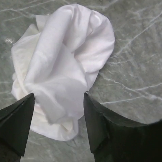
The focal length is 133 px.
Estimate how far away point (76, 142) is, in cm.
34.2
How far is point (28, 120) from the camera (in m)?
0.128
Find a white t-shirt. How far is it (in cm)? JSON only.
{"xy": [64, 64], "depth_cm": 24.8}
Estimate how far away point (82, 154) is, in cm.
34.0
